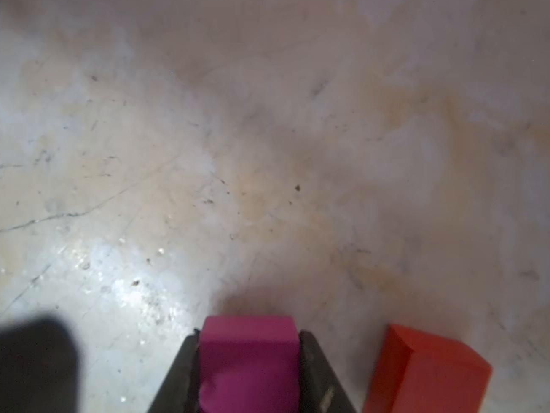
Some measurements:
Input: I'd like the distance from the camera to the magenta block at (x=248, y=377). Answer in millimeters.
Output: Roughly 91 mm.
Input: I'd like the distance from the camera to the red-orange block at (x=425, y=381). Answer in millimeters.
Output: Roughly 103 mm.
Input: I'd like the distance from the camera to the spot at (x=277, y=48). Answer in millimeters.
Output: Roughly 100 mm.
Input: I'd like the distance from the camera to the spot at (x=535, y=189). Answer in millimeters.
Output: Roughly 112 mm.
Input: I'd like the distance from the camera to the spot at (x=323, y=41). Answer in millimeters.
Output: Roughly 101 mm.
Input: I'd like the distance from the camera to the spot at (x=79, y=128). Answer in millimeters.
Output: Roughly 98 mm.
